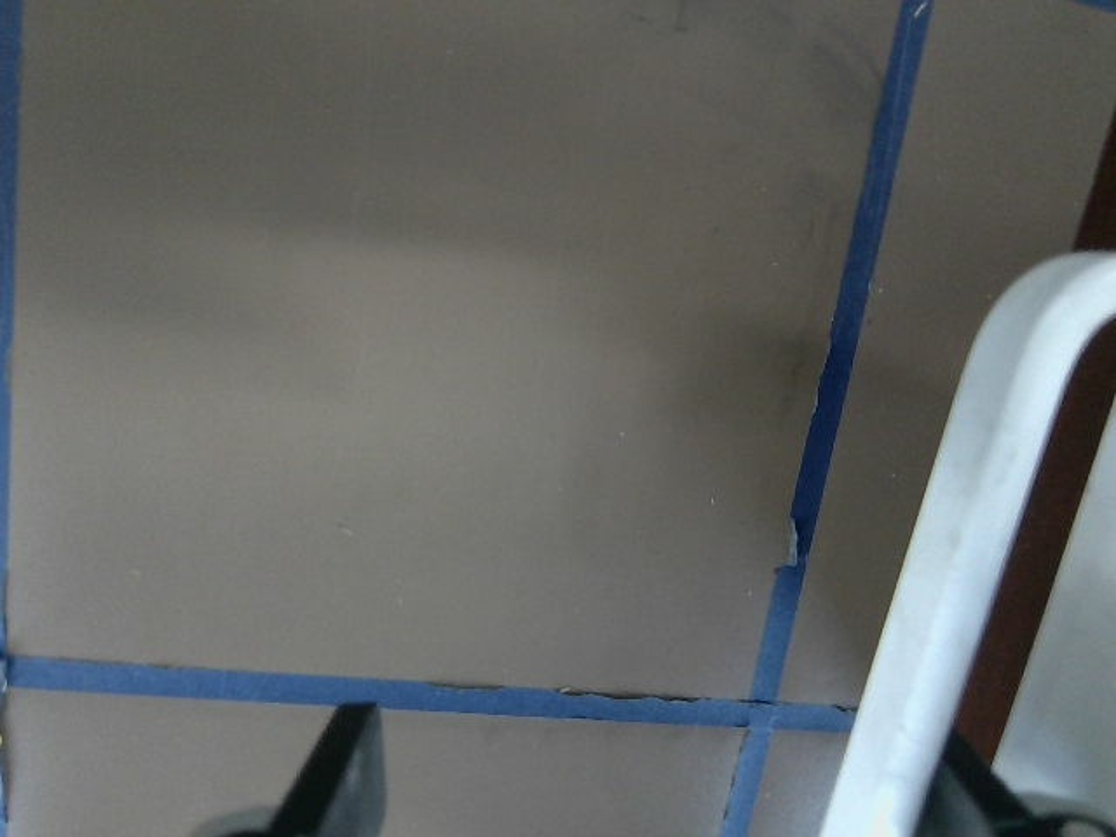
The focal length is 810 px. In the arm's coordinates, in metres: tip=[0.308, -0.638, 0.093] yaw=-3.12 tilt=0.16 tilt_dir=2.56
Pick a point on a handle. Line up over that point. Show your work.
Handle: pixel (977, 525)
Spot straight below the gripper: (561, 554)
Gap right in the image ≈ 0.061 m
Gap up in the image ≈ 0.042 m
Image right, in the arm's axes = (cos(yaw), sin(yaw)) = (cos(-3.12), sin(-3.12)) = (-1.000, -0.022)
Image up, in the arm's axes = (-sin(yaw), cos(yaw)) = (0.022, -1.000)
Move = gap right × image right + gap up × image up = 0.061 × (-1.000, -0.022) + 0.042 × (0.022, -1.000) = (-0.060, -0.043) m
Goal = tip + move = (0.308, -0.638) + (-0.060, -0.043) = (0.248, -0.681) m
Length of the move = √((-0.060)² + (-0.043)²) = 0.074 m
Lined up before the move (within 0.02 m)? 0.074 ≥ 0.02, so no
